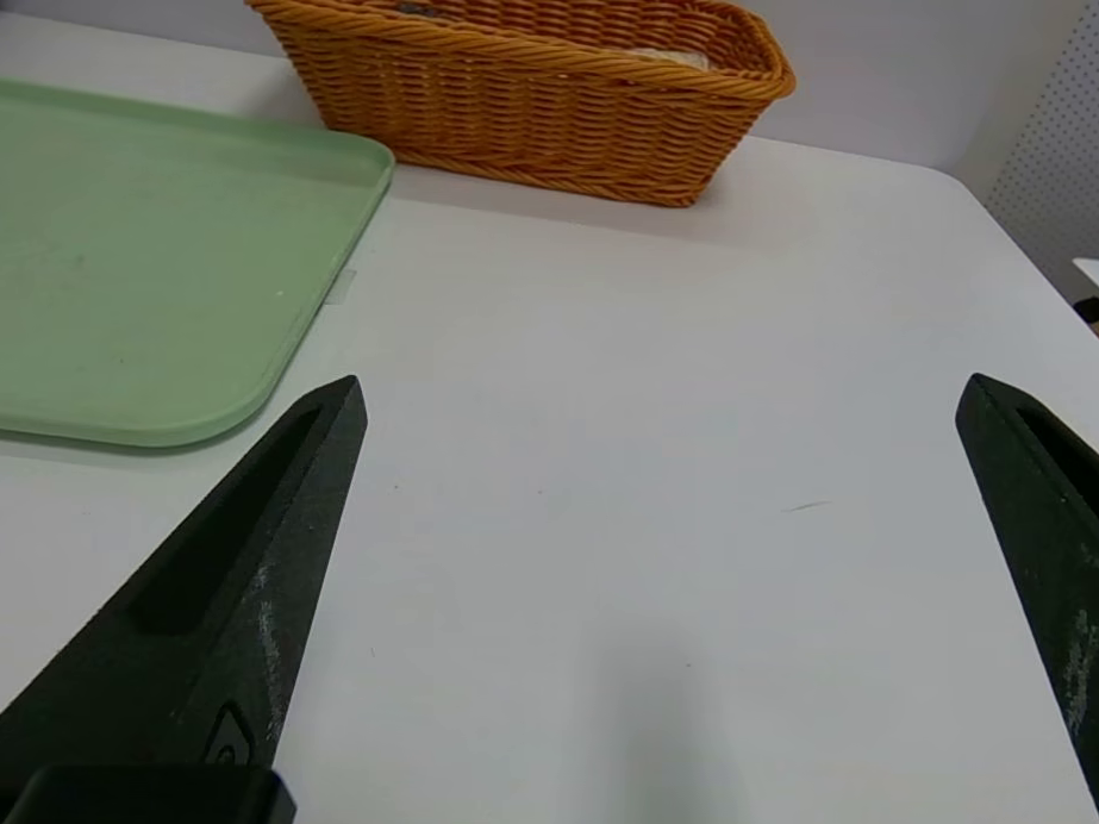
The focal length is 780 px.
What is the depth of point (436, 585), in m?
0.218
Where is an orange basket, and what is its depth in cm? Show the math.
Location: (537, 100)
Endpoints: (313, 104), (772, 104)
Size in pixels = 772 − 313 = 459 px
Physical size ≈ 26.0 cm
Distance = focal length × physical size / size in pixels = 780 × 26.0 / 459 = 44.2 cm
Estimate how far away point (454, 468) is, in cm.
25.7
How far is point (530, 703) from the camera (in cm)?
19.4
